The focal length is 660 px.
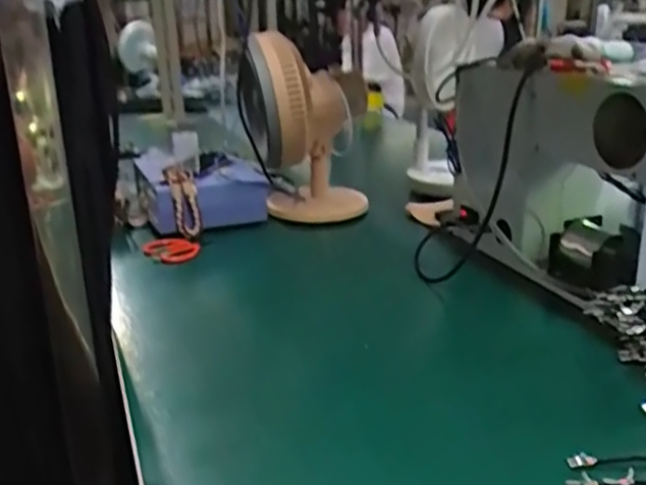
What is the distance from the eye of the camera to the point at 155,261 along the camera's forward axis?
0.992 meters

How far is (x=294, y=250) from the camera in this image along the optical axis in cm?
112.7

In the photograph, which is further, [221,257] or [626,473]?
[221,257]

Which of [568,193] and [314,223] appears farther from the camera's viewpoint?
[314,223]

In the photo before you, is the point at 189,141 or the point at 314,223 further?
the point at 189,141

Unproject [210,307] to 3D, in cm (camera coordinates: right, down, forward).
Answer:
(-17.8, 10.2, 104.8)

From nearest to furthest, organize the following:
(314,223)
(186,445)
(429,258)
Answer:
(186,445) < (429,258) < (314,223)

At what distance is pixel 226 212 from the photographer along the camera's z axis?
113.6cm

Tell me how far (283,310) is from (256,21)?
114.5 cm

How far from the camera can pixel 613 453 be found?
0.567 metres

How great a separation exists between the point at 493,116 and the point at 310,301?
0.424 metres

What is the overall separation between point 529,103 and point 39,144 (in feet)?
3.599

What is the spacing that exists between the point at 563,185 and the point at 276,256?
1.538 ft

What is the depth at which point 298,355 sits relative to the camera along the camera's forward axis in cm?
111.5

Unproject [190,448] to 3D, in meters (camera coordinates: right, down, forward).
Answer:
(-0.120, 0.186, 0.596)

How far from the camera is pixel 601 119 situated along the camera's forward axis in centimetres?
74.0

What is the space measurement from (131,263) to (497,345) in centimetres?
54.4

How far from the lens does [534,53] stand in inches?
34.59

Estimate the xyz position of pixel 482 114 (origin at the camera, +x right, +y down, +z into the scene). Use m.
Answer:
(0.229, -0.183, 0.950)

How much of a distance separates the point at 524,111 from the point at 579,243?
18.5cm

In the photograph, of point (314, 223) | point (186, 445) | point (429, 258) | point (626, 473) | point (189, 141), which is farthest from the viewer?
point (189, 141)

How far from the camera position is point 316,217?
1.181 meters

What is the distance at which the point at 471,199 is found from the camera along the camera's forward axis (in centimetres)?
101.5
